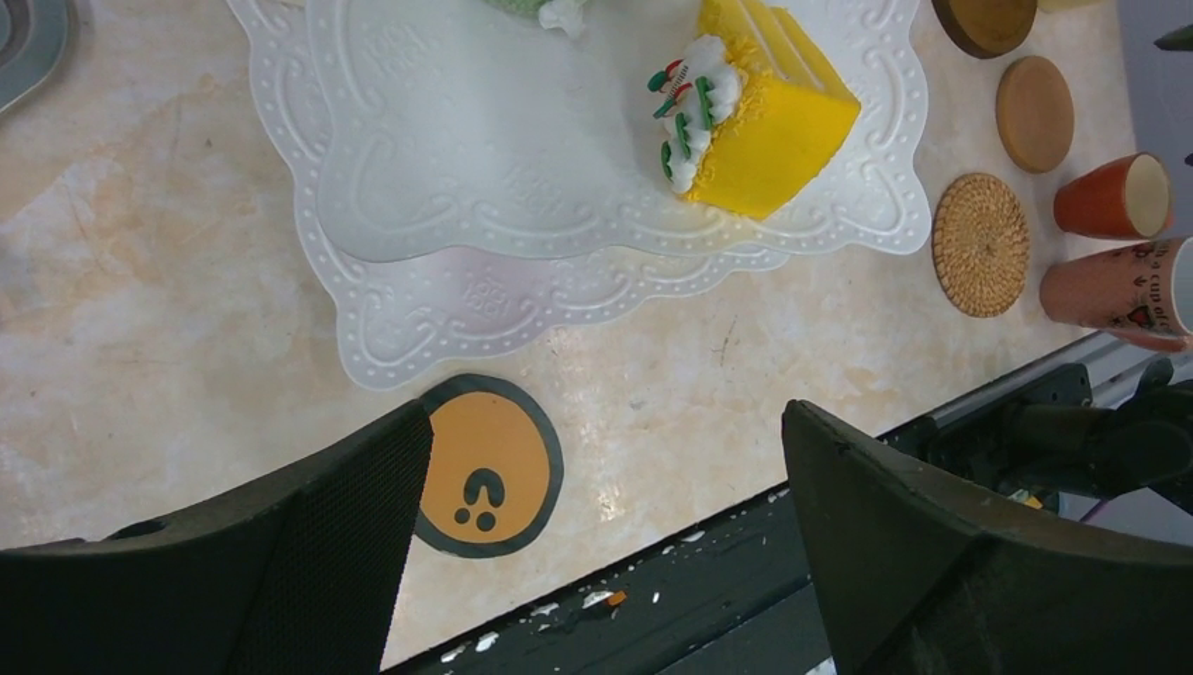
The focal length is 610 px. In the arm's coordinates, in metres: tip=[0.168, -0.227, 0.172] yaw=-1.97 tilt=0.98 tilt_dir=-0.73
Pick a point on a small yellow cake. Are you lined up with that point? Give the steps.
Small yellow cake: pixel (760, 111)
Where the gripper would land if it went straight down: (464, 388)
Offset right in the picture ≈ 0.034 m
Offset up in the picture ≈ 0.076 m
Picture right, in the arm's axes = (cos(yaw), sin(yaw)) = (cos(-1.97), sin(-1.97)) = (-0.389, -0.921)
Picture up, in the arm's axes = (-sin(yaw), cos(yaw)) = (0.921, -0.389)
Move = offset right × picture right + offset up × picture up = 0.034 × (-0.389, -0.921) + 0.076 × (0.921, -0.389) = (0.057, -0.061) m
Target = tip + move = (0.168, -0.227) + (0.057, -0.061) = (0.225, -0.288) m
Length of the move = √(0.057² + (-0.061)²) = 0.083 m
Lined up (within 0.02 m)? 0.083 ≥ 0.02, so no
